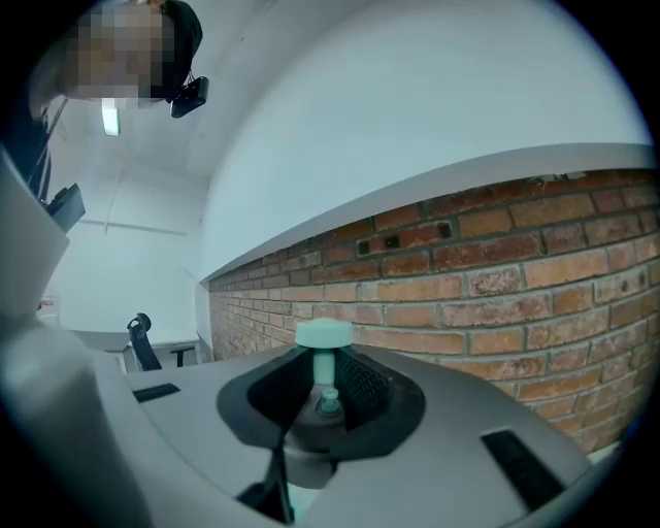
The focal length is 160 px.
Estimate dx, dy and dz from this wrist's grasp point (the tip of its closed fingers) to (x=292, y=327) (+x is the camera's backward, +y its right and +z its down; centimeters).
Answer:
(-46.5, -12.3, 17.5)

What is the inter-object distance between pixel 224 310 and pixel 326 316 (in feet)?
4.074

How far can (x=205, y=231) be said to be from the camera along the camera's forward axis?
1.518 m

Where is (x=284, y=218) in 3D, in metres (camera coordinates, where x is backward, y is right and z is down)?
(-0.396, -0.112, -0.134)

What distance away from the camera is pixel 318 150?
0.328 meters

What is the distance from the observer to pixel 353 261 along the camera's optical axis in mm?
415

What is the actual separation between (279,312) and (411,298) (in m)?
0.514

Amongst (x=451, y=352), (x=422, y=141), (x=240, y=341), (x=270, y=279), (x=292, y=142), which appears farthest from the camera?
(x=240, y=341)

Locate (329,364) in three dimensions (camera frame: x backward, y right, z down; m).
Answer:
(-0.098, 0.002, 0.067)

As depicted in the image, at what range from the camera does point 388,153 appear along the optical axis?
21.4 centimetres

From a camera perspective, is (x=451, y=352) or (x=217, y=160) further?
(x=217, y=160)

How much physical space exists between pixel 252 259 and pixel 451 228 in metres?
0.749

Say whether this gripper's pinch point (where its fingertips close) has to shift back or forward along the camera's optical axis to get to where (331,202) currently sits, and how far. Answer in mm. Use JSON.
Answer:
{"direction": "forward", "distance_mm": 183}

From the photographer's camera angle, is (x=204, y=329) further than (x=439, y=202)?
Yes

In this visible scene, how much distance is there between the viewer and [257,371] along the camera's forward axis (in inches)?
2.46

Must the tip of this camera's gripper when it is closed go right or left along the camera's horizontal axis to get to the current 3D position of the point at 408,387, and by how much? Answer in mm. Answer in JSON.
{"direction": "right", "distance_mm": 42}

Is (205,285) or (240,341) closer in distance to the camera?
(240,341)

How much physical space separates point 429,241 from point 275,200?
16.66 inches

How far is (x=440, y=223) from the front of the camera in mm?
275

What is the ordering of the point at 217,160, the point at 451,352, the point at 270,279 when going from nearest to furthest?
the point at 451,352 < the point at 270,279 < the point at 217,160

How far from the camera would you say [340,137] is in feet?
0.928

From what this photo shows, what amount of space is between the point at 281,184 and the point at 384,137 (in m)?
0.316

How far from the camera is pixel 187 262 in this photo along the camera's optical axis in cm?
175.1

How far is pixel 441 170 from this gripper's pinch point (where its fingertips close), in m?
0.264

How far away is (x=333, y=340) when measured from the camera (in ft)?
0.312

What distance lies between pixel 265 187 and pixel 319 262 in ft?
1.089

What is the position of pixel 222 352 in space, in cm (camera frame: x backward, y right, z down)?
(-135.9, -110.5, 89.5)
